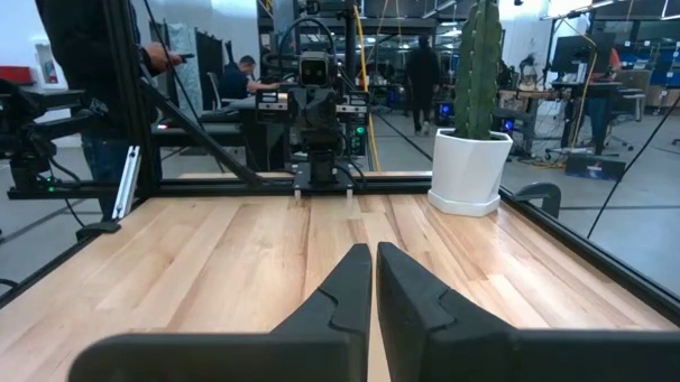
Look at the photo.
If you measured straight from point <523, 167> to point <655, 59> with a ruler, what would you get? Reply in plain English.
roughly 2.87 meters
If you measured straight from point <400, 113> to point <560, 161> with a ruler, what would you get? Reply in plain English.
roughly 2.79 meters
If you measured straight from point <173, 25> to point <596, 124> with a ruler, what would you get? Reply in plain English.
roughly 5.91 meters
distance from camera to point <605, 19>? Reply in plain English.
4.99 meters.
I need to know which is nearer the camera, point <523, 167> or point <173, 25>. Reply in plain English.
point <523, 167>
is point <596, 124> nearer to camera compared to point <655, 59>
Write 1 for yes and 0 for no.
1
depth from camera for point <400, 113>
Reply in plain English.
6.50 meters.
